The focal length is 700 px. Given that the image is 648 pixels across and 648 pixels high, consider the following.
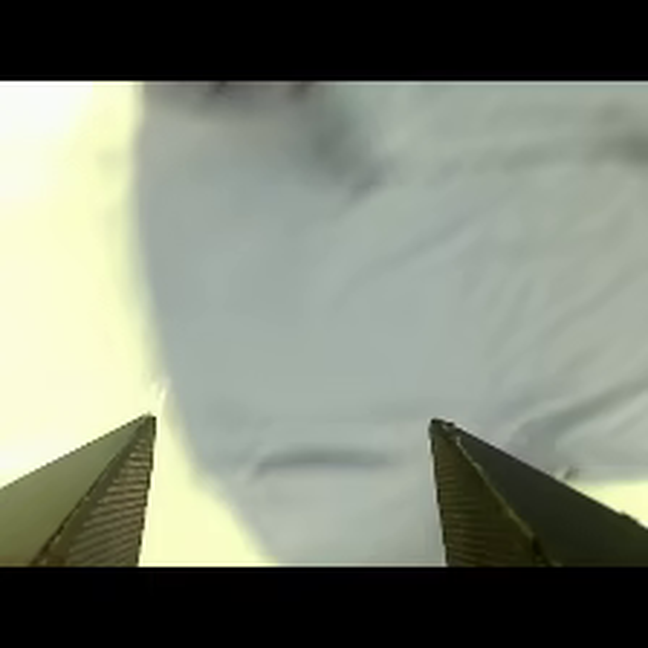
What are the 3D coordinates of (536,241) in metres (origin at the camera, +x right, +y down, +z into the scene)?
(0.105, -0.042, 0.310)

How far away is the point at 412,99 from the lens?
0.843 ft

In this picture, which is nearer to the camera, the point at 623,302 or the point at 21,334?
the point at 21,334

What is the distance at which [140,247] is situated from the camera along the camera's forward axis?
0.248m

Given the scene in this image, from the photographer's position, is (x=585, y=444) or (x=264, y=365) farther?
(x=585, y=444)

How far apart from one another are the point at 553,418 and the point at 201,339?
0.210 meters

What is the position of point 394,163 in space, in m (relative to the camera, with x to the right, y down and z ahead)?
(0.036, -0.066, 0.267)

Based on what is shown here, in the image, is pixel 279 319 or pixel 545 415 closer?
pixel 279 319

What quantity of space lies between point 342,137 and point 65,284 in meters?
0.113

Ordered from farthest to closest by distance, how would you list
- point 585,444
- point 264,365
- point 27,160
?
point 585,444 > point 264,365 > point 27,160

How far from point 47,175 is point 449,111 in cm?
14.8

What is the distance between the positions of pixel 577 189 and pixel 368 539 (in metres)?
0.207

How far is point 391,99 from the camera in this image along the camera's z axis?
10.01 inches

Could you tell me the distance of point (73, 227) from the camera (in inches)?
9.29

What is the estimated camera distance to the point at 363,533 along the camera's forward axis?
372 mm

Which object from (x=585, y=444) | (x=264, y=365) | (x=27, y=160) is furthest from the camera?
(x=585, y=444)

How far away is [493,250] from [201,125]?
0.141 meters

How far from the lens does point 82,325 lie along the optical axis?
255 millimetres

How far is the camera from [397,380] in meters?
0.322

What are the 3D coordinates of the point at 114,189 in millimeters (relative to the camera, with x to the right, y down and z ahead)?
(-63, -49, 235)

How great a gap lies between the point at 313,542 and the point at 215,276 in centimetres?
16.8

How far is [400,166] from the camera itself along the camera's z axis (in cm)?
26.9

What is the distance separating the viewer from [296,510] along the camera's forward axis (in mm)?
345
